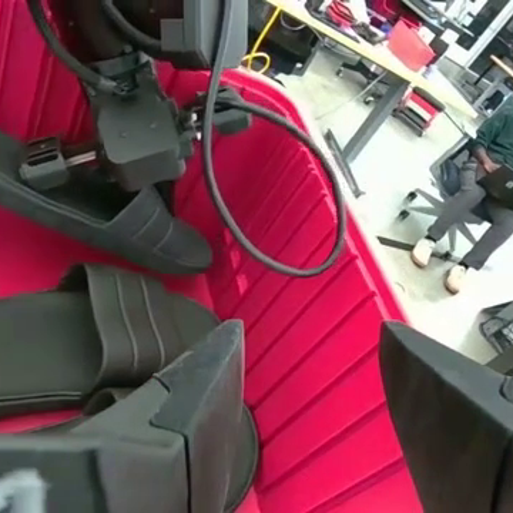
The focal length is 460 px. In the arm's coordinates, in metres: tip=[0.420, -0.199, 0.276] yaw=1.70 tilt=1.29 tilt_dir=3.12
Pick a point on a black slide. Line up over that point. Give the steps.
Black slide: at (123, 221)
Spot straight below the gripper: below the image
Offset right in the image ≈ -0.049 m
Offset up in the image ≈ 0.241 m
Image right, in the arm's axes = (cos(yaw), sin(yaw)) = (cos(1.70), sin(1.70)) = (-0.129, 0.992)
Image up, in the arm's axes = (-sin(yaw), cos(yaw)) = (-0.992, -0.129)
Move = offset right · image right + offset up · image up = -0.049 · (-0.129, 0.992) + 0.241 · (-0.992, -0.129) = (-0.233, -0.080) m
New position = tip + move = (0.420, -0.199) + (-0.233, -0.080) = (0.187, -0.279) m
Distance to move = √((-0.233)² + (-0.080)²) = 0.246 m
Already lined up (within 0.02 m)? 0.246 ≥ 0.02, so no
